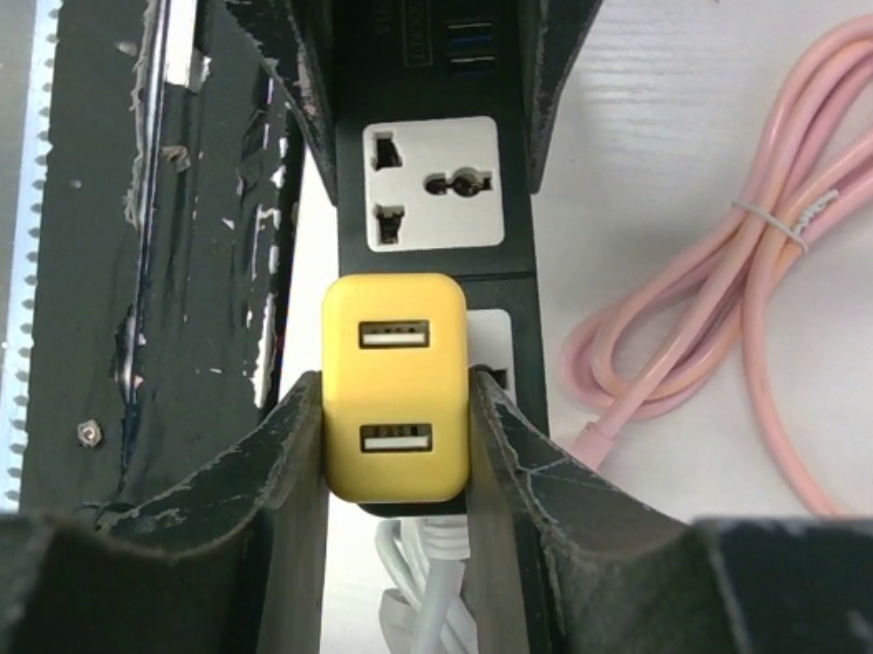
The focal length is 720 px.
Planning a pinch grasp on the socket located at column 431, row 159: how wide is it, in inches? 1.3 inches.
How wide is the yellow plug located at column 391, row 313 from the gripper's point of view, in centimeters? 2.5 centimeters.
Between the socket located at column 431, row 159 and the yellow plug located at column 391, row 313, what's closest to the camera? The yellow plug.
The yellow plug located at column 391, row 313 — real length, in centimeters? 4.0 centimeters.
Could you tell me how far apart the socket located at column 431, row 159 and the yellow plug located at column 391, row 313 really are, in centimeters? 6.5 centimeters.
